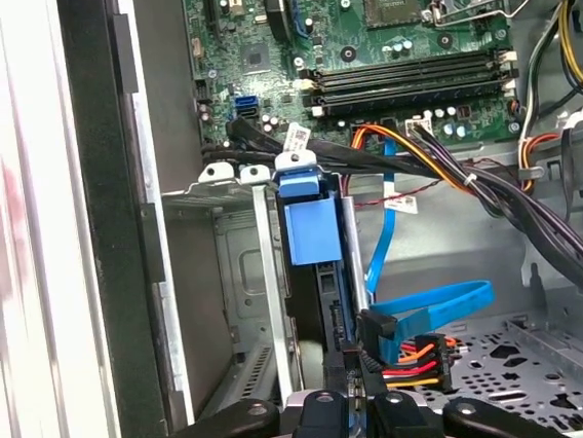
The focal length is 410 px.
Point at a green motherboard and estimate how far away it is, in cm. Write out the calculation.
Pixel: (336, 50)
Edge pixels: (191, 55), (500, 52)
Size in the image = √((500 - 191)² + (55 - 52)²) = 309 px
Actual size ≈ 23.2 cm
Distance from the camera = focal length · actual size / size in the image = 410 · 23.2 / 309 = 30.8 cm
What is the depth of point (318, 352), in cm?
17.8
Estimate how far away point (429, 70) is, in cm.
30.3
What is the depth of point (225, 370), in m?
0.285
